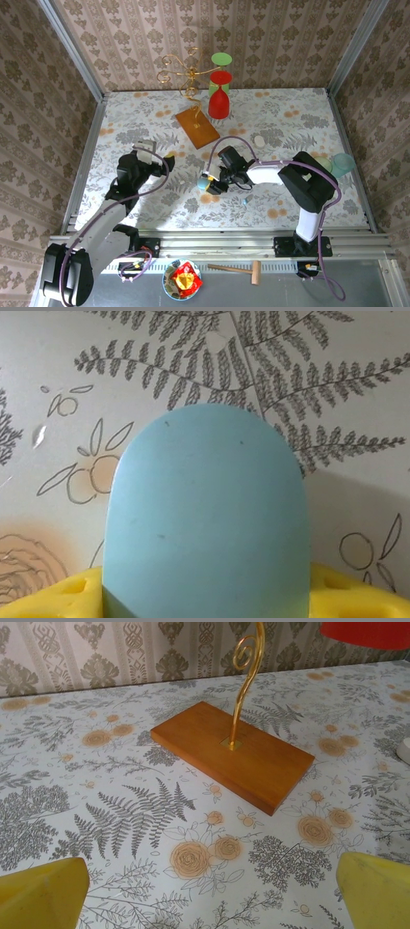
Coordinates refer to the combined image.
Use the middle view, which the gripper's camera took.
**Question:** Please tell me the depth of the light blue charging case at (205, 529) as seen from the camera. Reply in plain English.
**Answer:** Looking through the camera, the light blue charging case at (205, 529) is about 7.5 centimetres away.

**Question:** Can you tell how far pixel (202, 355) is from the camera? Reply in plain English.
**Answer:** Looking through the camera, pixel (202, 355) is about 11.6 centimetres away.

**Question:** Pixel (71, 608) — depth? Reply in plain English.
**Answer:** The distance between the lens and pixel (71, 608) is 7.4 centimetres.

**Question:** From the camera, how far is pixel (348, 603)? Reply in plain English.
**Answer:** Measured from the camera, pixel (348, 603) is 7.5 centimetres away.

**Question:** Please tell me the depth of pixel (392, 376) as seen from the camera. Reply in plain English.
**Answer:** Pixel (392, 376) sits 10.8 centimetres from the camera.

